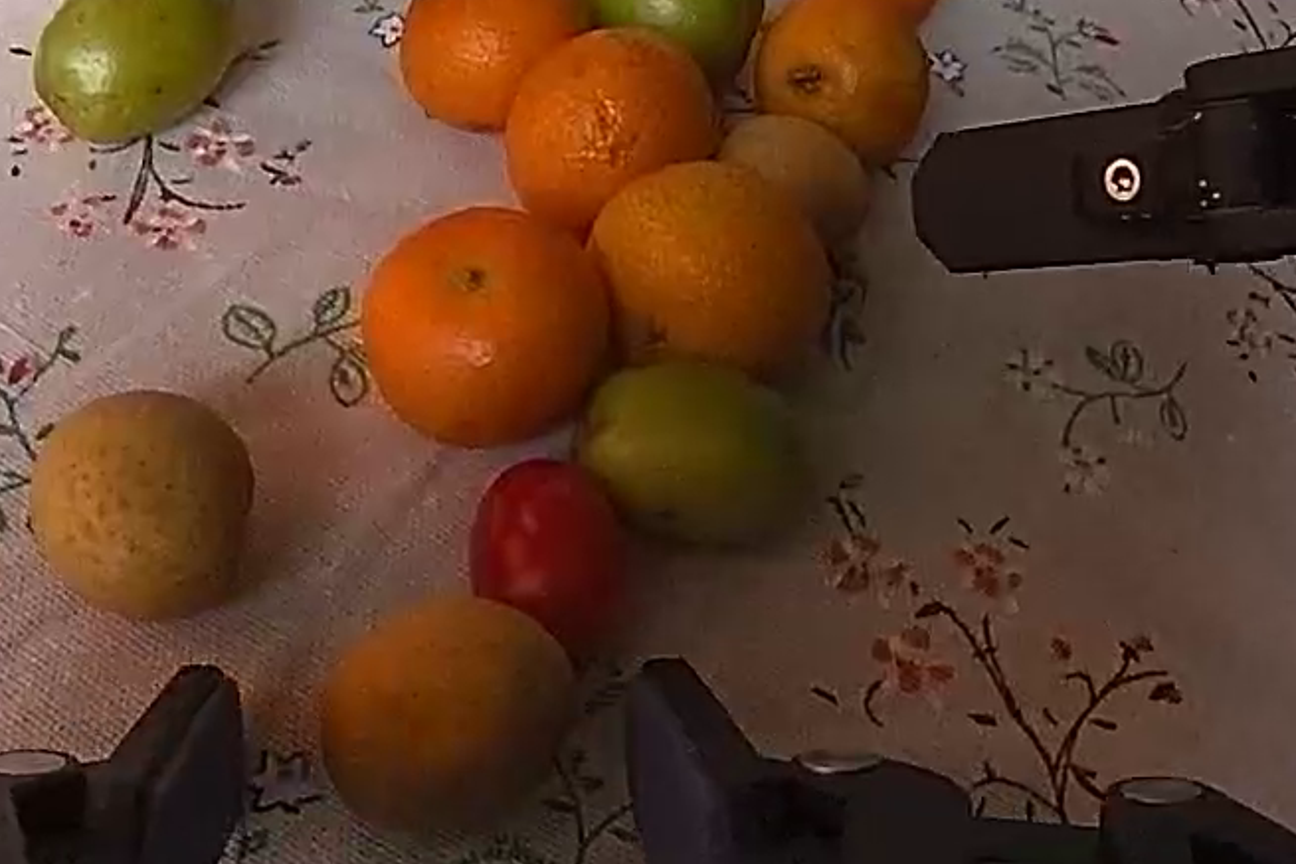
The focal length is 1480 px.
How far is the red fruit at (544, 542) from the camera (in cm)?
18.5
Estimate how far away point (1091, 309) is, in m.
0.241
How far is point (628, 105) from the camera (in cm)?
21.5
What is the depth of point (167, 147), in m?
0.238
